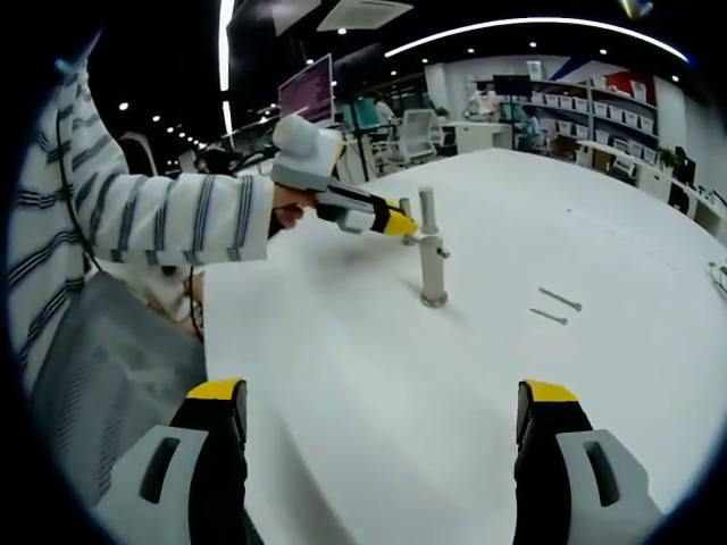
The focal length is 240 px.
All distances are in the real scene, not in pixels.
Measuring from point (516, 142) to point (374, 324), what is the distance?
13.247 feet

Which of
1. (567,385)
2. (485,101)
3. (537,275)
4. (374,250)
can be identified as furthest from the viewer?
(485,101)

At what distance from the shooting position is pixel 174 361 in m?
0.189

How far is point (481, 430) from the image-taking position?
0.403 feet

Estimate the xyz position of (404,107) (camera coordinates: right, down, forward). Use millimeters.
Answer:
(723, -4026, 4609)

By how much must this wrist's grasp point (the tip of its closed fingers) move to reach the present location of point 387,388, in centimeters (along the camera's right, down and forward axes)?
(0.6, 2.0, 3.9)

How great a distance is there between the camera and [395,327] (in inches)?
8.35

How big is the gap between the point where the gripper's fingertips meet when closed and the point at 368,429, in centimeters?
4.5

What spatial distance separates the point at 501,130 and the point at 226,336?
13.202ft

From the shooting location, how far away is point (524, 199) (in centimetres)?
38.9

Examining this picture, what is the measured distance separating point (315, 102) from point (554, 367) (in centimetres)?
81.9

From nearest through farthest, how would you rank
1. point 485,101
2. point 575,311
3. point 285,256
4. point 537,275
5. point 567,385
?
point 567,385
point 575,311
point 537,275
point 285,256
point 485,101

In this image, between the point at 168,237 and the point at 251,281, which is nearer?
the point at 168,237

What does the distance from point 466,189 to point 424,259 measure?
35.6 centimetres

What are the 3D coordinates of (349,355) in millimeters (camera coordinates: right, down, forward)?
(-21, 66, 196)

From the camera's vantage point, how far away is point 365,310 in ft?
0.776

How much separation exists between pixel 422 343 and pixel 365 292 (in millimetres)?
91

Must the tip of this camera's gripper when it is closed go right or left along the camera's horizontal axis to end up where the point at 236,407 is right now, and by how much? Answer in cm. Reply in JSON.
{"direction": "left", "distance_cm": 5.9}

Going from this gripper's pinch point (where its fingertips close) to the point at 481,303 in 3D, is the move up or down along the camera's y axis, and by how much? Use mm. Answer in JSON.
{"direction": "up", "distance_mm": 38}

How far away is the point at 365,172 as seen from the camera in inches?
75.05

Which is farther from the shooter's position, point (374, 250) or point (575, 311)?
point (374, 250)

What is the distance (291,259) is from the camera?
0.353m

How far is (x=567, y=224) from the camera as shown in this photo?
0.295m

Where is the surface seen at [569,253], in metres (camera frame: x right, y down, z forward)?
(0.256, -0.032, 0.239)

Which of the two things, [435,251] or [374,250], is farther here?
[374,250]

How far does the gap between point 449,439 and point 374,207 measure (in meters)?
0.240

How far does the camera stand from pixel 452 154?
3.177 meters
